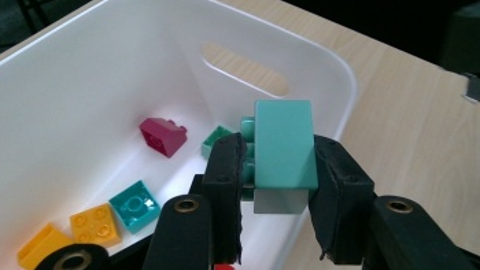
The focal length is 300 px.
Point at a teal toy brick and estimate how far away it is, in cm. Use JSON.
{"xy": [133, 203], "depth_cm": 25.7}
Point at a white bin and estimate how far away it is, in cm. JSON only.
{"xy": [115, 69], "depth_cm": 23.9}
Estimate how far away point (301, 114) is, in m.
0.10
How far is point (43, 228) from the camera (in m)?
0.24
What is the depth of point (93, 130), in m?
0.25
